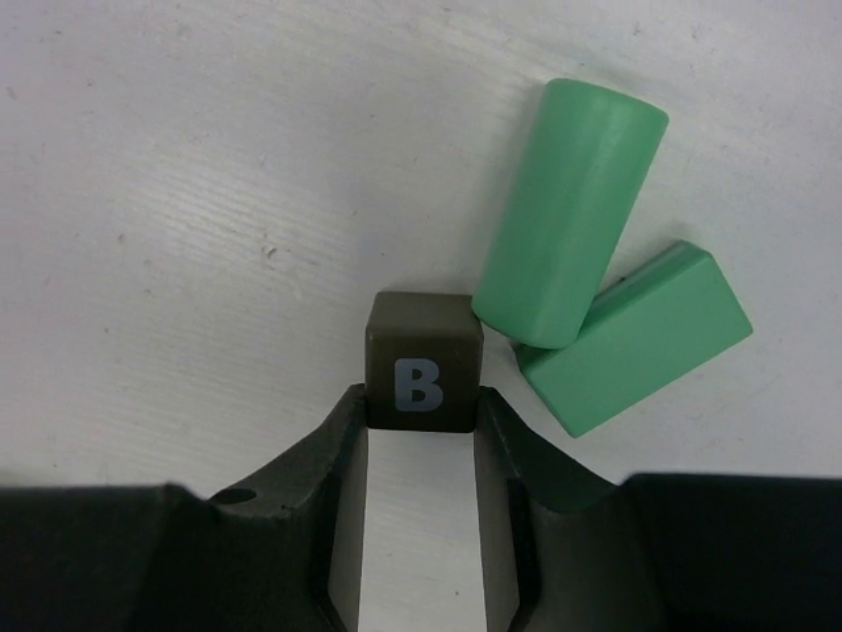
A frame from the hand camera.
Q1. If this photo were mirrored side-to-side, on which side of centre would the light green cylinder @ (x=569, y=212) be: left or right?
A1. left

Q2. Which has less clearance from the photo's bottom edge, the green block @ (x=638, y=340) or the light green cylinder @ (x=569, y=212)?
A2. the green block

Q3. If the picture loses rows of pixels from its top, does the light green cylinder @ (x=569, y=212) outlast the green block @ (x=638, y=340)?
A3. no

